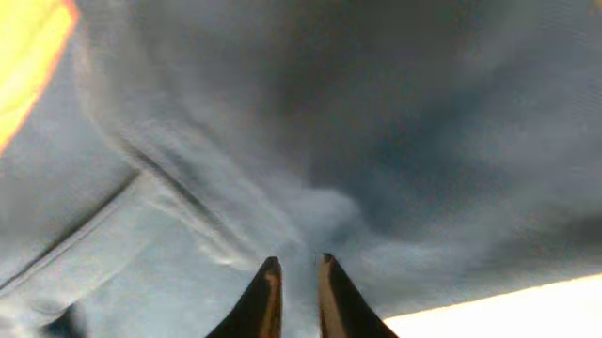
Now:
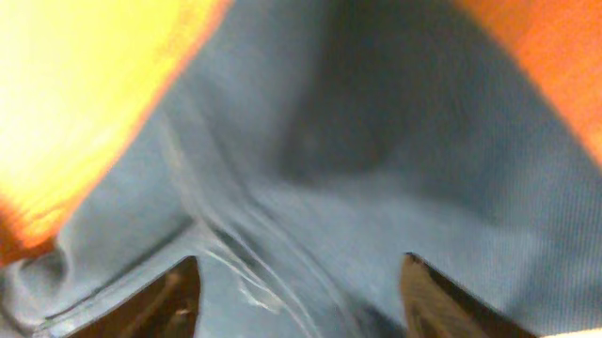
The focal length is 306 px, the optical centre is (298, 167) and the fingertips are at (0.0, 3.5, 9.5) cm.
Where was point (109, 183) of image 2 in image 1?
[28, 135]
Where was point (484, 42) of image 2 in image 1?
out of view
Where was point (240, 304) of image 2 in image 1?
[204, 265]
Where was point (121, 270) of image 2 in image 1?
[54, 241]
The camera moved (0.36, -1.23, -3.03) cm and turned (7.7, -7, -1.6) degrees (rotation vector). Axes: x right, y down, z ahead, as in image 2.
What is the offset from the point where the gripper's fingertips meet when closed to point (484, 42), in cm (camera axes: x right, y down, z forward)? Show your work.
In image 1: out of view, so can't triangulate
Estimated depth ≈ 12.4 cm
Right of the camera ≈ 7.7 cm
Down from the camera ≈ -5.1 cm
Offset = (right, down, depth) - fingertips = (7.7, -5.1, 12.4) - (0.0, 3.5, 9.5) = (7.7, -8.6, 2.9) cm
Would closing now pinch that exact spot? no
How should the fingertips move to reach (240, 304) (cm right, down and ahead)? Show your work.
In image 1: (204, 265)
Lens distortion: small
With the camera's turn undone = (204, 265) rotated by (-7.7, 7, 1.6) degrees = (237, 307)
Disparity in x = 237 - 240 = -3 px, too small to triangulate
Estimated depth ≈ 20.7 cm
Right of the camera = (x - centre x) · depth / focal length = (240 - 298) · 20.7 / 306 = -3.9 cm
Down from the camera = (y - centre y) · depth / focal length = (304 - 167) · 20.7 / 306 = 9.3 cm
Offset = (right, down, depth) - fingertips = (-3.9, 9.3, 20.7) - (0.0, 3.5, 9.5) = (-3.9, 5.8, 11.2) cm
Would closing now pinch that exact spot? no
